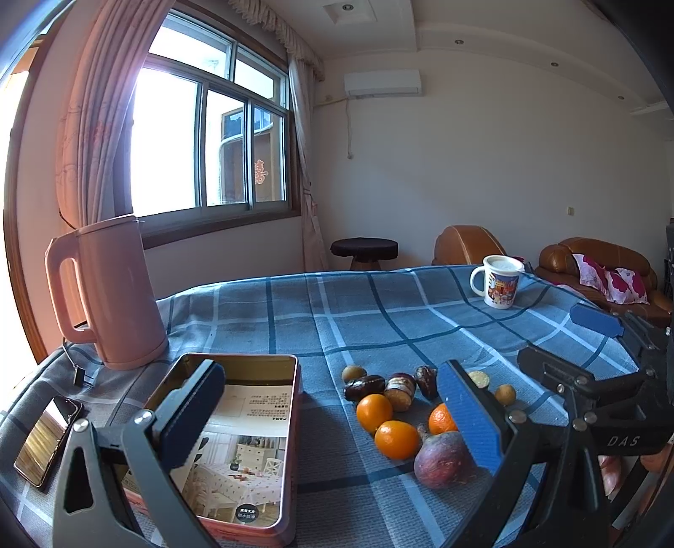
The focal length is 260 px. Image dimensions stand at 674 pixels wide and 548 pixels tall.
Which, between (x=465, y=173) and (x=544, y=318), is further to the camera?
(x=465, y=173)

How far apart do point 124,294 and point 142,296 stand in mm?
35

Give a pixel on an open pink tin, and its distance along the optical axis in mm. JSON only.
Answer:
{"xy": [236, 421], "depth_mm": 233}

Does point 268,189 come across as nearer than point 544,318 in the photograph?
No

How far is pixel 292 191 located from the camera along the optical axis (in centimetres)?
230.3

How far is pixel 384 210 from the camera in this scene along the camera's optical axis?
2466 mm

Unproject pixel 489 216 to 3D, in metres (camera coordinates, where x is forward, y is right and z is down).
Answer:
(2.129, 1.581, -0.710)

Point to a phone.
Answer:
[46, 438]

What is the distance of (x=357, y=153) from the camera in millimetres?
2356

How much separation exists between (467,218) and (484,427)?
261.9 centimetres

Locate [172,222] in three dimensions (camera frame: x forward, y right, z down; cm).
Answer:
(114.3, -82.9, -34.9)

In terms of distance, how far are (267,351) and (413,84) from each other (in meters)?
2.693

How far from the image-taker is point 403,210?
2.406m

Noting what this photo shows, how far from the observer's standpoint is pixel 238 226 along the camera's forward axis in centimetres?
161.5

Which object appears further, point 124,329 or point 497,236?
point 497,236

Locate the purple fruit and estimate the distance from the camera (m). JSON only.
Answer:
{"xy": [442, 459], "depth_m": 0.142}

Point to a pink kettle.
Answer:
(105, 295)

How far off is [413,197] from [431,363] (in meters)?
2.344

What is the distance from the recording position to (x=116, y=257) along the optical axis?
275 millimetres

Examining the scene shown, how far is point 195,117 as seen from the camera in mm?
1153

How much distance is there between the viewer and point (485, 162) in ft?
6.451
